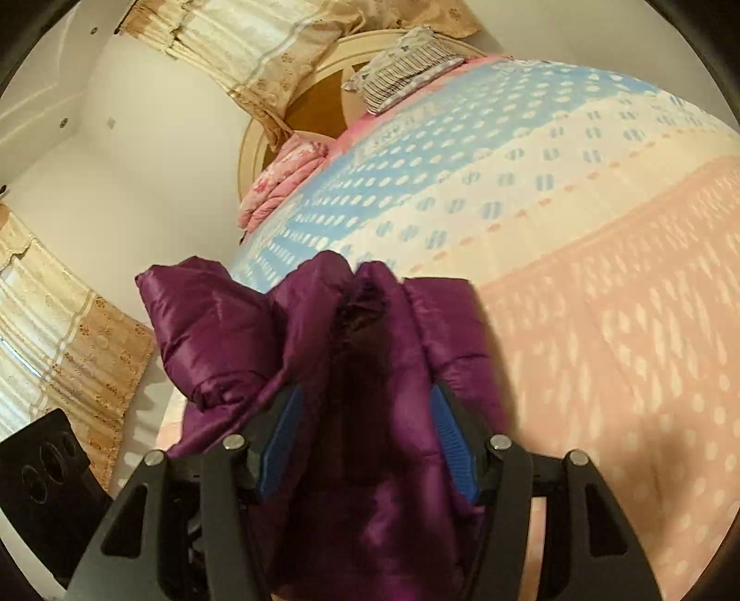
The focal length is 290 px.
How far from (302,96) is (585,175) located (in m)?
1.554

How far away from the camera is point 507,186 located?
9.99 inches

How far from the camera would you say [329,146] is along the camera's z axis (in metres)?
1.352

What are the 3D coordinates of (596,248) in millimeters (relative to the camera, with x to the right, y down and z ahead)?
(168, -48, 146)

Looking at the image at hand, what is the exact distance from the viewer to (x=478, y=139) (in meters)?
0.349

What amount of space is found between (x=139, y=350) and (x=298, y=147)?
1.448 m

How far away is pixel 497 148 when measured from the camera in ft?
0.988

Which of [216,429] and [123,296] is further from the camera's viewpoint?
[123,296]

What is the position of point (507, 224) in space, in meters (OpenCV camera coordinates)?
(0.135, -0.084, 0.228)

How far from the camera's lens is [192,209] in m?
1.763

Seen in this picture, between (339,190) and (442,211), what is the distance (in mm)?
411

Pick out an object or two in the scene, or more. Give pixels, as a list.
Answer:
- jacket [370, 370]

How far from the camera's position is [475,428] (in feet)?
0.249

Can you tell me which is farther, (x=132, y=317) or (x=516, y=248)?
(x=132, y=317)

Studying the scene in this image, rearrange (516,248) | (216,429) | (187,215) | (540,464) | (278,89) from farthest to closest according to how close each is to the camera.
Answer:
(187,215) → (278,89) → (516,248) → (216,429) → (540,464)

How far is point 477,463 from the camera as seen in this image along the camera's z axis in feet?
0.208

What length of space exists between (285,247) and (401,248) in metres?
0.447

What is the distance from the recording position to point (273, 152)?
56.50 inches
